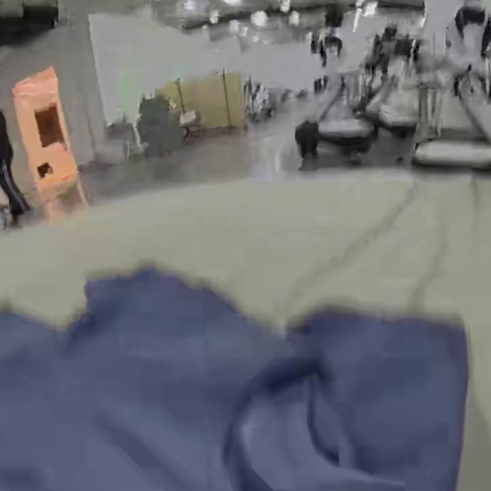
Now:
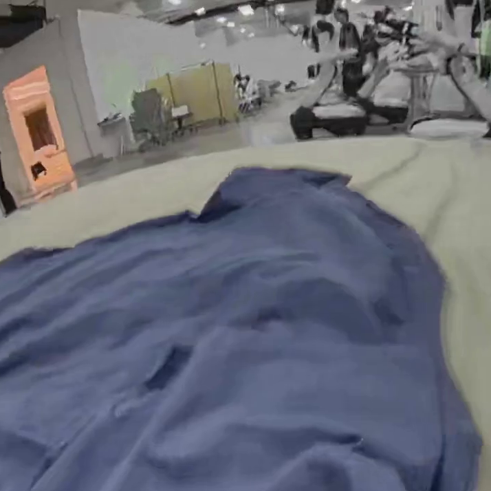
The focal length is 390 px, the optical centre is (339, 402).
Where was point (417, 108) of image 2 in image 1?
[424, 125]
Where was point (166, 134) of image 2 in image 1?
[173, 141]
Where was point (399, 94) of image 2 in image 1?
[406, 111]
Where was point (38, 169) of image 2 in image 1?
[45, 169]
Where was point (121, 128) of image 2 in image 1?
[128, 133]
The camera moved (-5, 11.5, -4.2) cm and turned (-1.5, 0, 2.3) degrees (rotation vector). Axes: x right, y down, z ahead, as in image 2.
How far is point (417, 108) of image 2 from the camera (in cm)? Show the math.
Match in image 1: (424, 125)
Lens distortion: too large to triangulate
Estimated depth ≈ 355.3 cm
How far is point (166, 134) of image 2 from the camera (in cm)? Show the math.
Match in image 1: (173, 141)
Lens distortion: too large to triangulate
Estimated depth ≈ 528.9 cm
